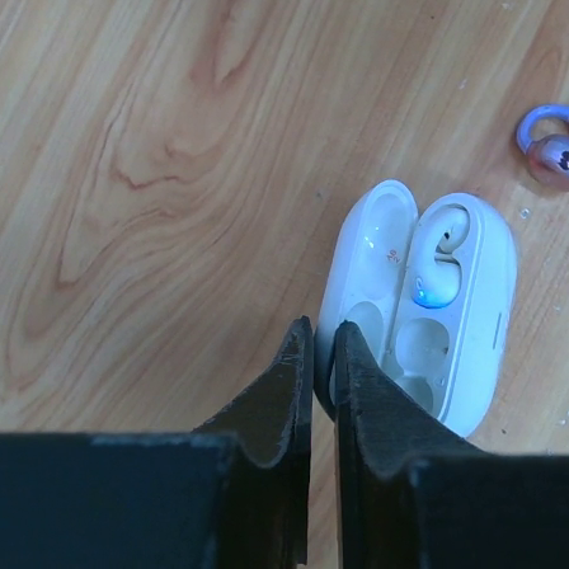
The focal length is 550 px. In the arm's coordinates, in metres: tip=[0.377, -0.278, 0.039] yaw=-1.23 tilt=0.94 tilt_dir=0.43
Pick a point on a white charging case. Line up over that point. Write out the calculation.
White charging case: pixel (476, 301)
Where the gripper would land: (336, 327)
Gap right in the picture ~ 0.038 m
Gap up in the picture ~ 0.009 m
Picture right, in the arm's axes = (cos(yaw), sin(yaw)) = (cos(-1.23), sin(-1.23)) = (0.334, -0.942)
Picture up, in the arm's axes = (-sin(yaw), cos(yaw)) = (0.942, 0.334)
Move = gap right * picture right + gap up * picture up = 0.038 * (0.334, -0.942) + 0.009 * (0.942, 0.334) = (0.021, -0.033) m
New position = tip + move = (0.377, -0.278) + (0.021, -0.033) = (0.398, -0.311) m
Distance to move = sqrt(0.021**2 + (-0.033)**2) = 0.039 m
Lined up before the move (within 0.02 m)? 0.039 >= 0.02, so no
